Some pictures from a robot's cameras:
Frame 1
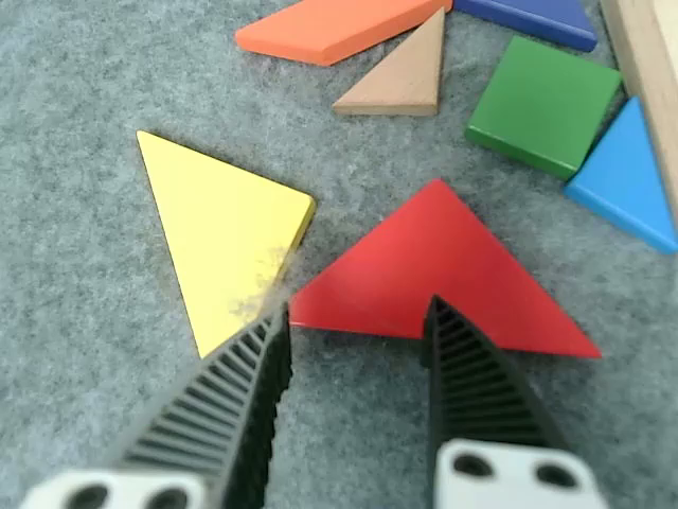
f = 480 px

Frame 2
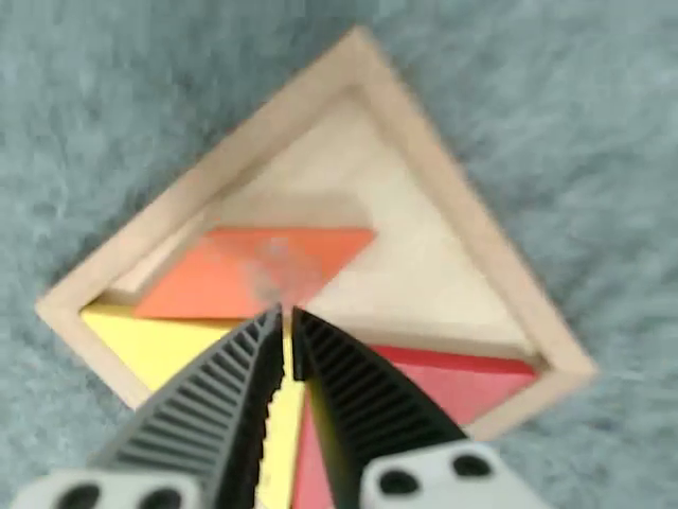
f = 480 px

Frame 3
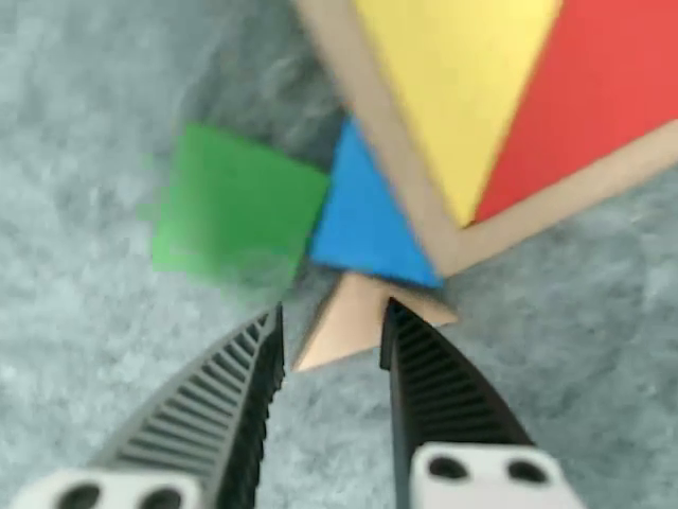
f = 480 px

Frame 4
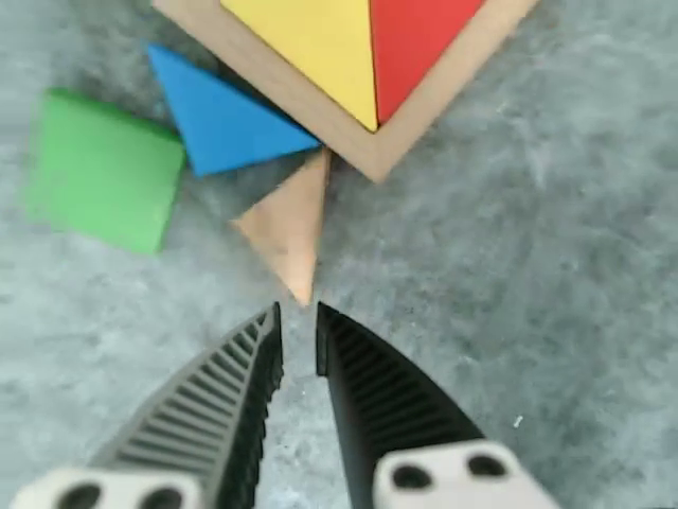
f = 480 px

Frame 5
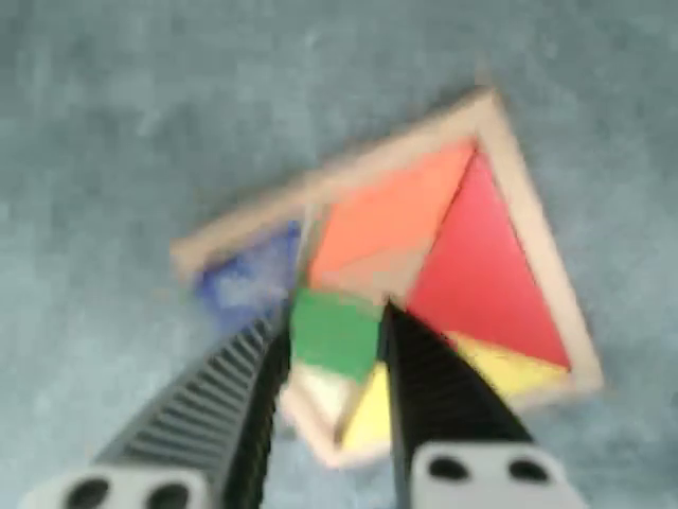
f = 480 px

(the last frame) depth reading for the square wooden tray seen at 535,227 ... 160 mm
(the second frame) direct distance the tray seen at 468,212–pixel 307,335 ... 61 mm
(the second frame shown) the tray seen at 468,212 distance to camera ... 140 mm
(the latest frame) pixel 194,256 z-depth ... 159 mm
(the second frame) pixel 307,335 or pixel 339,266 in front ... pixel 307,335
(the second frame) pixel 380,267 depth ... 151 mm
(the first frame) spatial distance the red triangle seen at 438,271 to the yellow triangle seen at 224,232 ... 61 mm
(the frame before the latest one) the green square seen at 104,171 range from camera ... 121 mm
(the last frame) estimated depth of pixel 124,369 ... 183 mm
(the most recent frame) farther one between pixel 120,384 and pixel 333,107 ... pixel 120,384
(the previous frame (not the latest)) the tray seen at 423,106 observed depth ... 114 mm
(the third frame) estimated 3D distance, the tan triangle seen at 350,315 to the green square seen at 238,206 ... 38 mm
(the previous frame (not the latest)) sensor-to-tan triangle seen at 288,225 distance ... 132 mm
